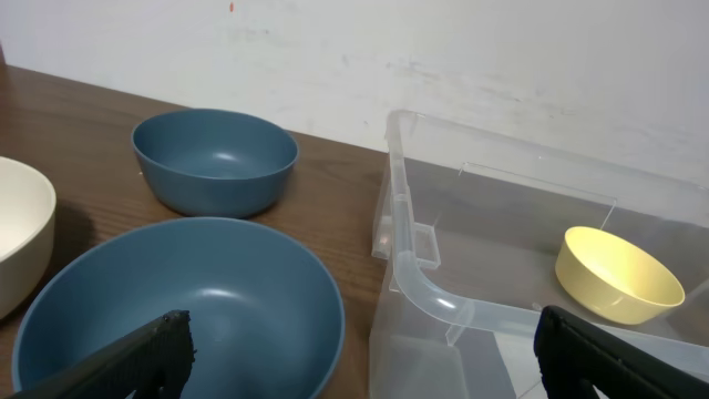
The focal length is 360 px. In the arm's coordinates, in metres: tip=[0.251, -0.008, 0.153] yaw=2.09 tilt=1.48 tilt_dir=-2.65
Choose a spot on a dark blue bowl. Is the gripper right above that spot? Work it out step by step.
Dark blue bowl: at (246, 315)
Where the gripper would land: below the picture
Offset right in the picture ~ -0.045 m
Offset up in the picture ~ 0.125 m
Picture right, in the arm's axes = (cos(yaw), sin(yaw)) = (cos(2.09), sin(2.09)) = (-0.496, 0.868)
Picture up, in the arm's axes = (-sin(yaw), cos(yaw)) = (-0.868, -0.496)
Move = offset right * picture right + offset up * picture up = -0.045 * (-0.496, 0.868) + 0.125 * (-0.868, -0.496) = (-0.086, -0.101) m
New position = tip + move = (0.251, -0.008) + (-0.086, -0.101) = (0.165, -0.109) m
Distance to move = sqrt((-0.086)**2 + (-0.101)**2) = 0.133 m
Lined up (within 0.02 m)? 0.133 >= 0.02, so no
